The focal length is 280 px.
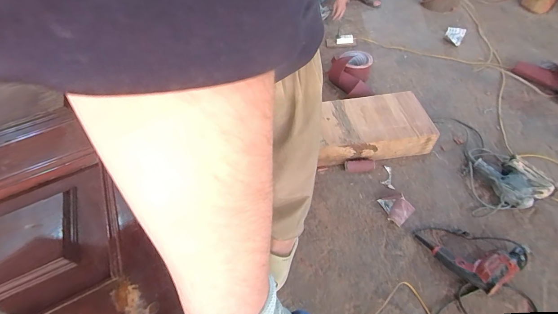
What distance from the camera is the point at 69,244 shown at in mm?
269

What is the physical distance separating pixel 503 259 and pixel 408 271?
0.936 ft

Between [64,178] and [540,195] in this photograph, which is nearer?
[64,178]

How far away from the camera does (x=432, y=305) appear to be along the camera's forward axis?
0.88 m

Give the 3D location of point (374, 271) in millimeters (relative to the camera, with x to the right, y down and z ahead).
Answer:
(321, 382, 942)

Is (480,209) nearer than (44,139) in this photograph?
No

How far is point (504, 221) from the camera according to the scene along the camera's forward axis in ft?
3.46

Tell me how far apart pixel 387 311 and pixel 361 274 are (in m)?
0.13

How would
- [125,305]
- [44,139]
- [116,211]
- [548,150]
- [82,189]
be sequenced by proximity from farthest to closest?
1. [548,150]
2. [44,139]
3. [82,189]
4. [116,211]
5. [125,305]

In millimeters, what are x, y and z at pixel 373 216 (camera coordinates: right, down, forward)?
(361, 226, 1080)

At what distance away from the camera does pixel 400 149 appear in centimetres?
120.4

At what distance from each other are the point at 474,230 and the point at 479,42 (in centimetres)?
141.1

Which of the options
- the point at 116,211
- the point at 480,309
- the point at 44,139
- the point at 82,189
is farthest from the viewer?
the point at 480,309

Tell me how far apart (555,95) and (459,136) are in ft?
2.28

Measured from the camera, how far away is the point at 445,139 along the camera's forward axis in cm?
130.4

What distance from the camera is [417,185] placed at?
45.15 inches

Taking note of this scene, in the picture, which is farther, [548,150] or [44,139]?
[548,150]

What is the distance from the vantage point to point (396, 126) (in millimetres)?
1198

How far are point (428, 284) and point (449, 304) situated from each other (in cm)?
7.4

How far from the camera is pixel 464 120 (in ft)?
4.41

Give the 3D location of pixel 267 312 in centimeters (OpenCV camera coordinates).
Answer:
(-0.7, 9.2, 16.6)

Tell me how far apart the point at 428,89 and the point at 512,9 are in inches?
52.43

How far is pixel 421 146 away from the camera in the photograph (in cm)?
117.7
